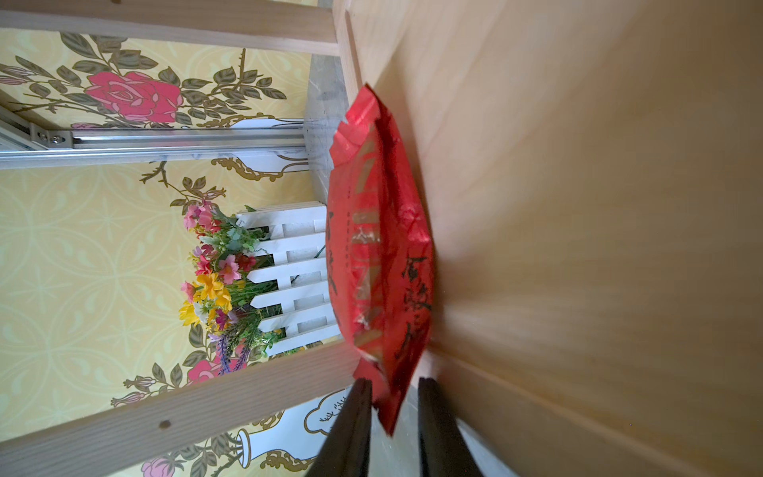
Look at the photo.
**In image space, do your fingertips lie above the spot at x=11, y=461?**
Yes

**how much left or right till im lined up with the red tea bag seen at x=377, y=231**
Left by 4 mm

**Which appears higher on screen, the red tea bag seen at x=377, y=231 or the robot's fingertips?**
The red tea bag seen at x=377, y=231

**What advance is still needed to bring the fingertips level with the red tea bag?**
14 mm

